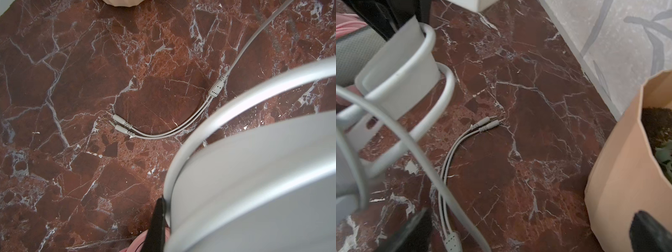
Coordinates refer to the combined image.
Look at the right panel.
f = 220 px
lateral move to align with the beige flower pot at (629, 168): right 95 millimetres
gripper advance to level with the beige flower pot at (629, 168): 88 millimetres
